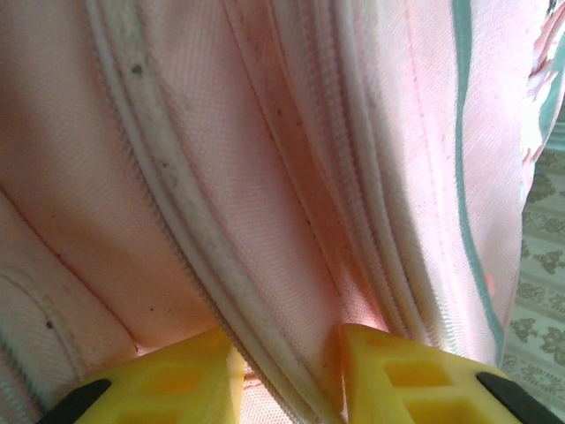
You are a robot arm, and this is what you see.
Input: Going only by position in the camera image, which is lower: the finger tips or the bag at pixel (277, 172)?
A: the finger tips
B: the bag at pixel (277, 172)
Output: A
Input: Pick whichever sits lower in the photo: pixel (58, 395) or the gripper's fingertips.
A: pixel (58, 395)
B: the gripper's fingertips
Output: A
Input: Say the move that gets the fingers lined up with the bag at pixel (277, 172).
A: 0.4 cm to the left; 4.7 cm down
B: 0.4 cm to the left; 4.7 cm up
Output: B
